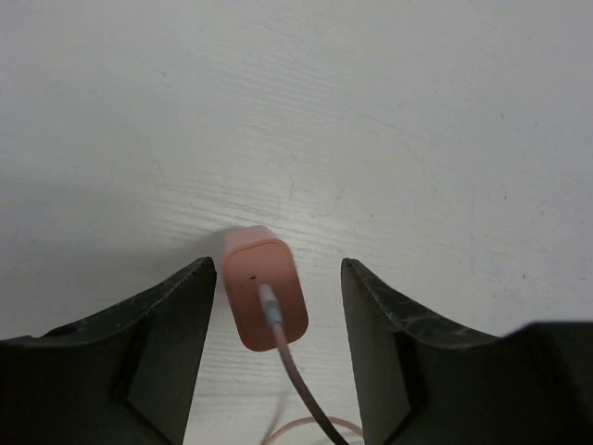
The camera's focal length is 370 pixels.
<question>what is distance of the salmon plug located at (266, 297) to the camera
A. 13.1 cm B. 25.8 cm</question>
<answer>A</answer>
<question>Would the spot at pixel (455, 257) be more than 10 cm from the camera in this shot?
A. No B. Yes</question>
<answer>B</answer>
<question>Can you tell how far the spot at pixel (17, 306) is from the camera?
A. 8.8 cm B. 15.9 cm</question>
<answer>B</answer>
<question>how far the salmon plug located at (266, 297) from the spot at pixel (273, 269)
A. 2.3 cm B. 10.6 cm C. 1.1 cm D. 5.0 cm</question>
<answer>C</answer>
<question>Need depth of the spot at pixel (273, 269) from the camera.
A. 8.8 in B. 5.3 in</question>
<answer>B</answer>
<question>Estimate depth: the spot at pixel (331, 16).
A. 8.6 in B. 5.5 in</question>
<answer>A</answer>
